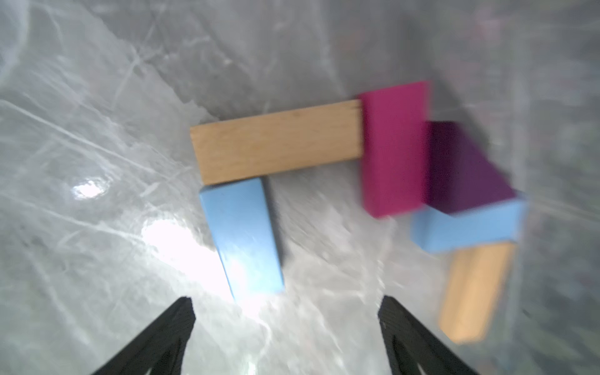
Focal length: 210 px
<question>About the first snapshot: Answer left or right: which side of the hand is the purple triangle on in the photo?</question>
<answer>Right.</answer>
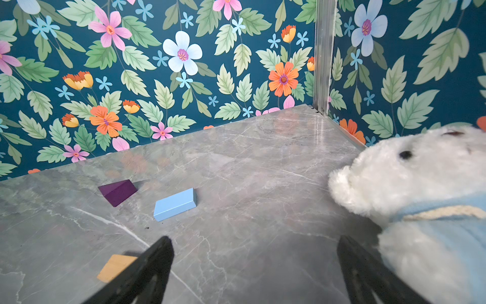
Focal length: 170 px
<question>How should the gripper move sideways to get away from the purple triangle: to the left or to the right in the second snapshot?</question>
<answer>Right.</answer>
